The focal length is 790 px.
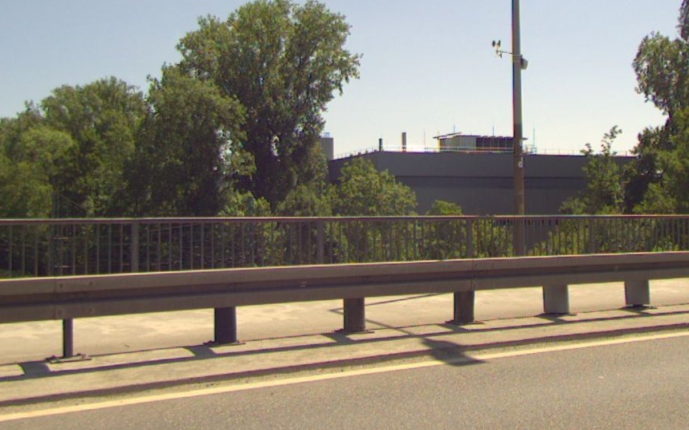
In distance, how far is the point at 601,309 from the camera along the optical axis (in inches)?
355

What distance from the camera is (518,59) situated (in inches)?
497

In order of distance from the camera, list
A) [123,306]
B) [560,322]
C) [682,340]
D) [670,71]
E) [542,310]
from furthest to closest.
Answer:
[670,71] → [542,310] → [560,322] → [682,340] → [123,306]

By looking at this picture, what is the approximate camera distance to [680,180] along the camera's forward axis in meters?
52.0

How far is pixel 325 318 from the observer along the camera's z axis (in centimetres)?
816

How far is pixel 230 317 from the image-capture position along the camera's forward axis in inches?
322

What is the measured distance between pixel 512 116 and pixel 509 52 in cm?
99

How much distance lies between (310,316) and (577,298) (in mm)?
3680

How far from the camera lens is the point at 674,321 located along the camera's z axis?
8656 mm

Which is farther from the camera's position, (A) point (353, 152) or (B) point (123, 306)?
(A) point (353, 152)

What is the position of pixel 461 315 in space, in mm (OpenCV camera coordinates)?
(1198, 990, 8214)

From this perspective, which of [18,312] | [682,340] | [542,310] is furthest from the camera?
[542,310]

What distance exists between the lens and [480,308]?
9053mm

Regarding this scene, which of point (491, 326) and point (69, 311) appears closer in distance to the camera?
point (69, 311)

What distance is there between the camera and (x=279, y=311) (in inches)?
343

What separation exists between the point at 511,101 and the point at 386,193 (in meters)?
51.0

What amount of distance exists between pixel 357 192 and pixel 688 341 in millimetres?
56455

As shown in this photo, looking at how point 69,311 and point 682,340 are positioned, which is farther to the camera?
point 682,340

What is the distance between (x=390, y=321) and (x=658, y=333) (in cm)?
266

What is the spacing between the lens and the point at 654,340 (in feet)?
25.3

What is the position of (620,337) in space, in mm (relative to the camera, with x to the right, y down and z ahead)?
(2698, 1152, 7860)

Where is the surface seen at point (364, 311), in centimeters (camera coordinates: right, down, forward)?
(22, 102, 872)

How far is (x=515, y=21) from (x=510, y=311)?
18.4 feet
